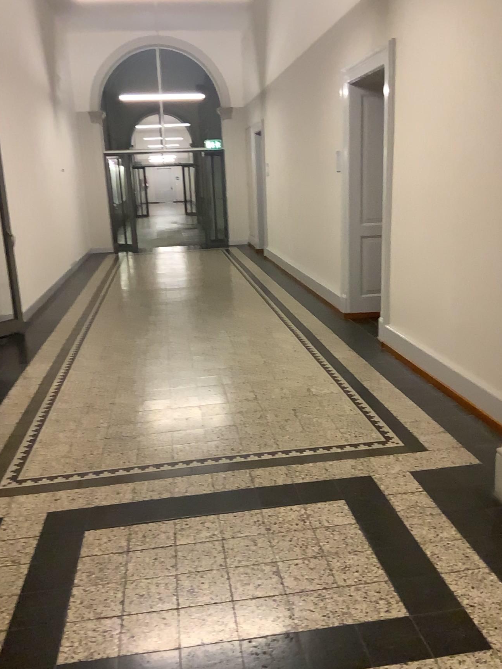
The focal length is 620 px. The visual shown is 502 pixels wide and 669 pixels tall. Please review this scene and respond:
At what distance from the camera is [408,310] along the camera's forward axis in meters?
4.72

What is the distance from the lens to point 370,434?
3632 mm

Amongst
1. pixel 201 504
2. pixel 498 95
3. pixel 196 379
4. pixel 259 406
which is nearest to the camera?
pixel 201 504

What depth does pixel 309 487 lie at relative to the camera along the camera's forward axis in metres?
3.09

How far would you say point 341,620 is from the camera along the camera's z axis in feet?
7.11

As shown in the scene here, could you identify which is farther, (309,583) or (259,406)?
(259,406)

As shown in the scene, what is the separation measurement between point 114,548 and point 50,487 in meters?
0.71

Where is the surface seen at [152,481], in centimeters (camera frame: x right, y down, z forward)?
(-51, 76, 320)

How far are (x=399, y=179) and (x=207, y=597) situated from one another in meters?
3.44

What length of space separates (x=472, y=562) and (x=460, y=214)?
2173 millimetres

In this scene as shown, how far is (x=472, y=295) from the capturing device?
3.75 meters

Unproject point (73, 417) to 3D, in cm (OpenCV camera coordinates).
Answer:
(-116, 54, 405)

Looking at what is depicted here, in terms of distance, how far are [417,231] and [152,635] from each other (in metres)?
3.33

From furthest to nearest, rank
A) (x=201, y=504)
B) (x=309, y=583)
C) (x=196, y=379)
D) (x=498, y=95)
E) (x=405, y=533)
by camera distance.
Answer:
1. (x=196, y=379)
2. (x=498, y=95)
3. (x=201, y=504)
4. (x=405, y=533)
5. (x=309, y=583)

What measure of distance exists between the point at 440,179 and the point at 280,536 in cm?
261

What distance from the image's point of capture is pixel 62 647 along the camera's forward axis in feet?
6.92

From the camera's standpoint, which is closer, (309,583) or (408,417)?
(309,583)

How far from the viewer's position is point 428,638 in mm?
2073

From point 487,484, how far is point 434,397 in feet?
3.85

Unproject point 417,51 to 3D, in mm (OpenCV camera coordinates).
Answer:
(1171, -1996, 4291)

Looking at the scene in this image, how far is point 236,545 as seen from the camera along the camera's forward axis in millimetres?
2632

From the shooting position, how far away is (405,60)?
4.50 meters
